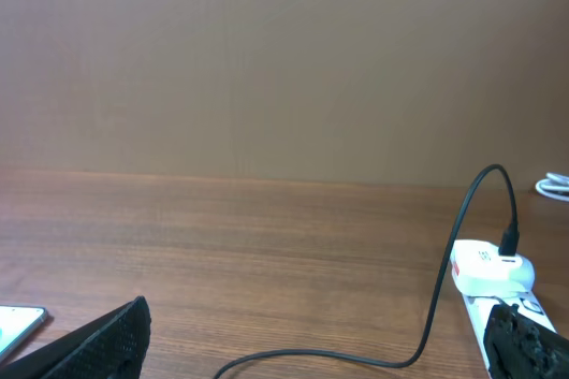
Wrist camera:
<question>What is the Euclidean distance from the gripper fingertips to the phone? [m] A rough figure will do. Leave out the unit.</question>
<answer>0.38</answer>
